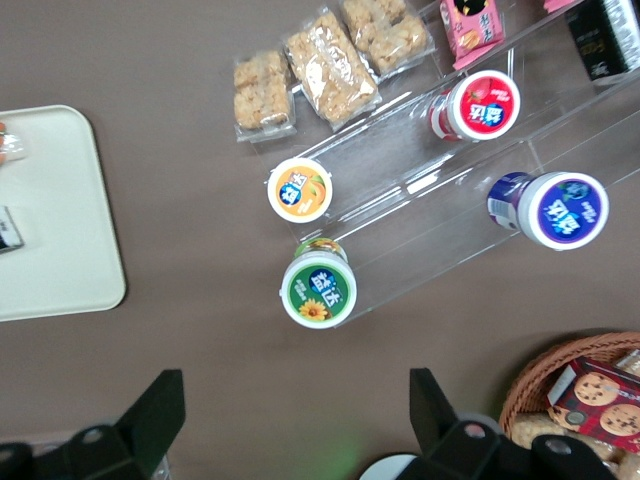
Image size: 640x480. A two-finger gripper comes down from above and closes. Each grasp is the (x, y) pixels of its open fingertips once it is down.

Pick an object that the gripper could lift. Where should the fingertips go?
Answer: [[461, 67], [486, 151]]

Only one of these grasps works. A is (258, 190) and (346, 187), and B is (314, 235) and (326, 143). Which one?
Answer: A

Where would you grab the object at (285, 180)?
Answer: [[258, 189], [347, 189]]

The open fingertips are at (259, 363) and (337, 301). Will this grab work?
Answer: No

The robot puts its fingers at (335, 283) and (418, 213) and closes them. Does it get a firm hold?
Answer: No

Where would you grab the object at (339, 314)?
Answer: [[271, 276], [367, 284]]

